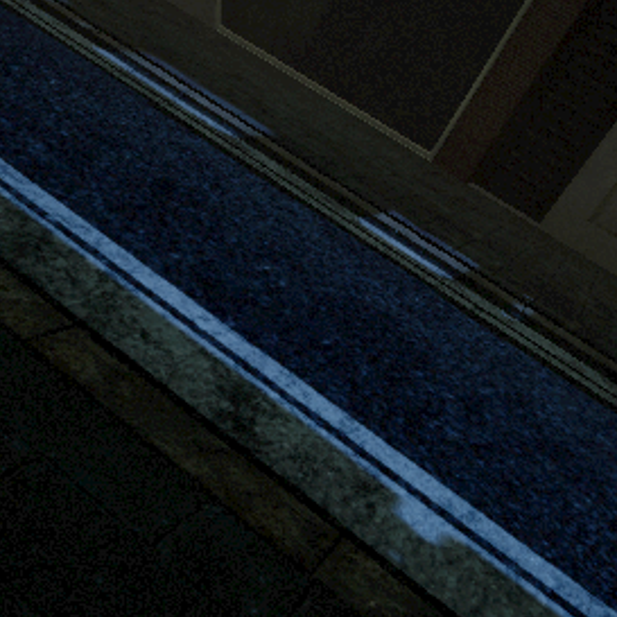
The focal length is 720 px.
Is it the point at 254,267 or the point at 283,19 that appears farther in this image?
the point at 283,19

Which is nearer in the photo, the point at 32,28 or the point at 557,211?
the point at 32,28

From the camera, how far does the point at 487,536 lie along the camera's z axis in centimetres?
293

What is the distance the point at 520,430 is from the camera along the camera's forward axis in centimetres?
414

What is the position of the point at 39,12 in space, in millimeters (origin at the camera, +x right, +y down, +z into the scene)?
(-2643, -2808, 7258)

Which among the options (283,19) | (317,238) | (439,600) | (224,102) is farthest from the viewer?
(283,19)

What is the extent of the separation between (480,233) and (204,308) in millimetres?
5574

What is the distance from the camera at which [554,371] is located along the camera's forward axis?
18.0ft

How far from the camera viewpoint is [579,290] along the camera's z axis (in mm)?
8490

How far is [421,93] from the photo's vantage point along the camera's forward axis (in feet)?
37.8

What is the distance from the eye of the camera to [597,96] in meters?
10.7

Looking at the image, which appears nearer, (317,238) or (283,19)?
(317,238)

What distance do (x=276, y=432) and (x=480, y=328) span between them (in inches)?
118

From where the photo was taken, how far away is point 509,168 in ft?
36.8

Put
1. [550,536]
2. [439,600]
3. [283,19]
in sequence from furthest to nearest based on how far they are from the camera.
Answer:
[283,19] > [550,536] > [439,600]

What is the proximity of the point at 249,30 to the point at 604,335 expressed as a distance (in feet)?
25.7

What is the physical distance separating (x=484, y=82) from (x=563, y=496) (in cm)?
851

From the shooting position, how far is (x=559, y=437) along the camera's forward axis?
4.36m

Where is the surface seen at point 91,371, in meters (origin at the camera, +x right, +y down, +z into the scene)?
(-0.76, 0.22, 2.45)

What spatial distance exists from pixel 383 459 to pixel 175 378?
37.0 inches

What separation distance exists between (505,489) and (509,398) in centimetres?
117

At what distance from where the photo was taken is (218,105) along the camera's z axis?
7.50 metres

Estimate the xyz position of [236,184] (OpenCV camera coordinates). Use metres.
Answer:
(-0.57, -0.87, 5.53)
